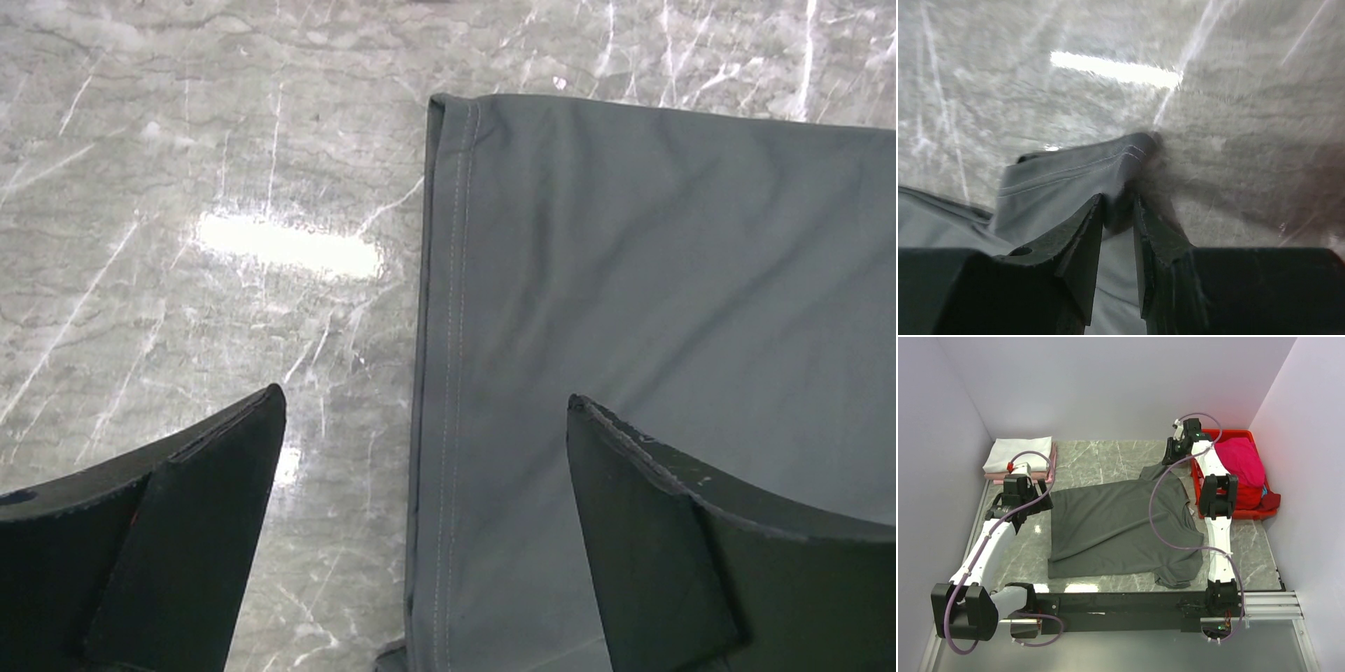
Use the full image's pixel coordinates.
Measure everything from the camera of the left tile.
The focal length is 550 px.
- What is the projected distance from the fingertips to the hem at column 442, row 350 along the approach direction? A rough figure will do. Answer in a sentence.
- Depth-wise, along the approach, the hem at column 442, row 350 lies in front of the fingers by 10cm.
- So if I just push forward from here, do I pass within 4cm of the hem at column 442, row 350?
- No.
